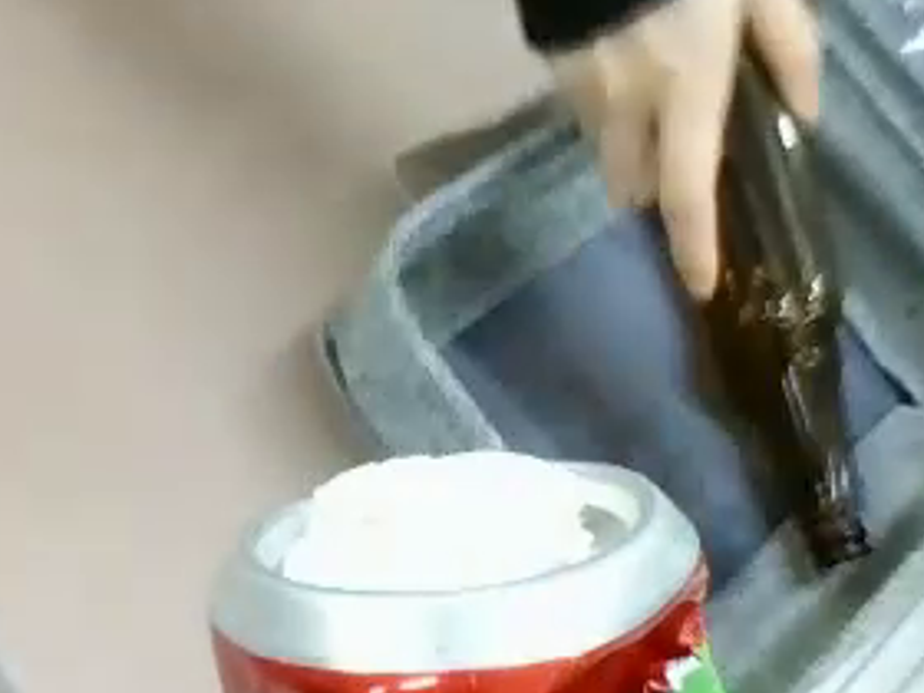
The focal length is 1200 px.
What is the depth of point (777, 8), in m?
0.405
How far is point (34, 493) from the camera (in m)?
0.407
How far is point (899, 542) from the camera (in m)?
0.484
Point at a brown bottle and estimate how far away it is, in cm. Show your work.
Location: (773, 311)
Endpoints: (708, 323), (839, 307)
Span in pixels = √((839 − 708)² + (323 − 307)²) = 132 px
True span ≈ 6.0 cm
Depth = focal length × true span ÷ span in pixels = 1200 × 6.0 ÷ 132 = 54.5 cm
